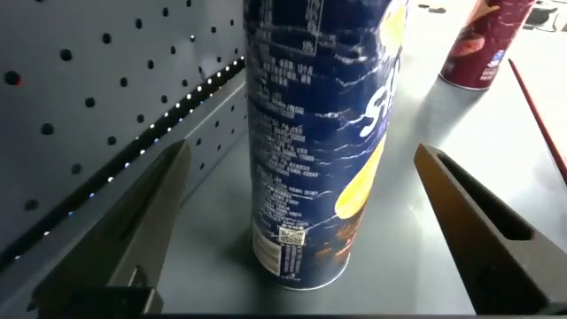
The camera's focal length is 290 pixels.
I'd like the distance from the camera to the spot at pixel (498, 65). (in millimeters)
Somewhere near 358 millimeters.

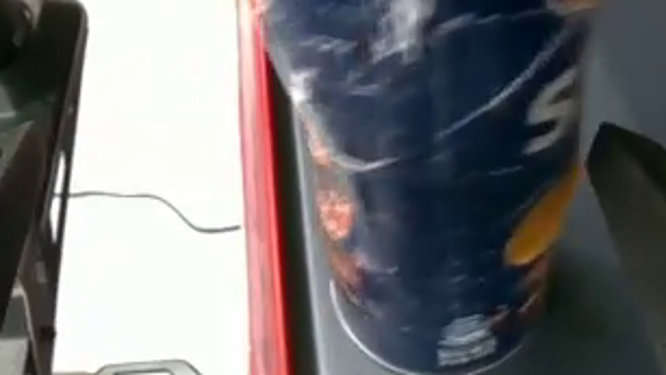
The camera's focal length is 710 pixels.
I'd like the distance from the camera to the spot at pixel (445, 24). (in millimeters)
Somewhere near 102 millimeters.

